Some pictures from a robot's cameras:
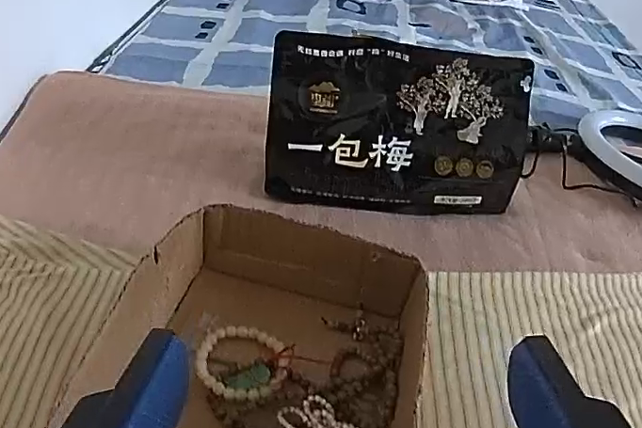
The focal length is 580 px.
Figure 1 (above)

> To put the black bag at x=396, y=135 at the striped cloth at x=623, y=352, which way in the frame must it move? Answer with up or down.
Down.
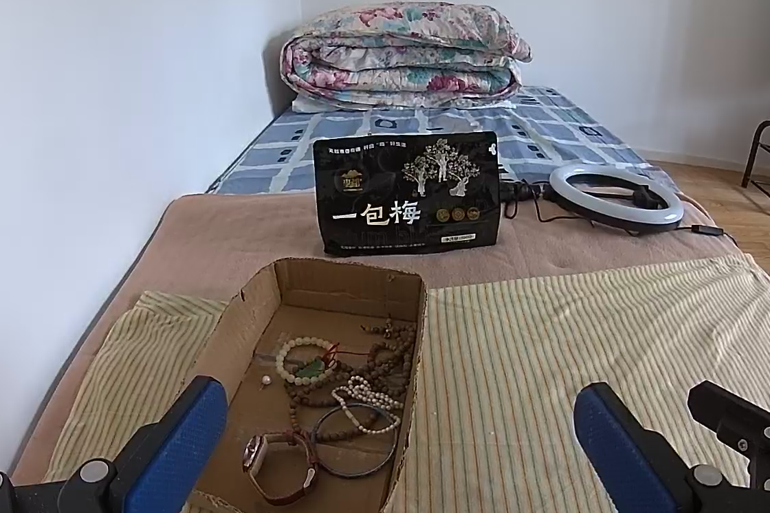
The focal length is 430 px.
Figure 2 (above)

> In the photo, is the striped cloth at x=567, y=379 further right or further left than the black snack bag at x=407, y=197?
Right.
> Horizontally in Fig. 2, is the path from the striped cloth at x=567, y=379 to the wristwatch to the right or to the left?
Left.
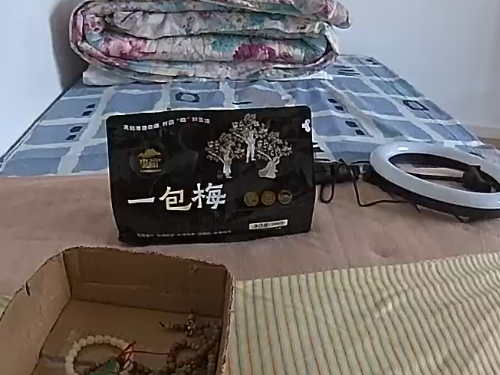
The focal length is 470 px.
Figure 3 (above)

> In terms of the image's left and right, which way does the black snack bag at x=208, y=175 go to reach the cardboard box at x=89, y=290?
Left.
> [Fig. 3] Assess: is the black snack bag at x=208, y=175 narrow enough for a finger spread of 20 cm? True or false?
True.
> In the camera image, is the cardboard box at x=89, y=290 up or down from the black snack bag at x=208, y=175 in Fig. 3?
Down.
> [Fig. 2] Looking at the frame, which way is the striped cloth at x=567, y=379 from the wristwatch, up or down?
Up.
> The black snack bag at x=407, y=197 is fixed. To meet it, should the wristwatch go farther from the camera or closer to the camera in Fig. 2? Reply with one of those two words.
Farther.
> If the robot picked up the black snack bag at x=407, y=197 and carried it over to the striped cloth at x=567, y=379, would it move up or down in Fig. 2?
Down.
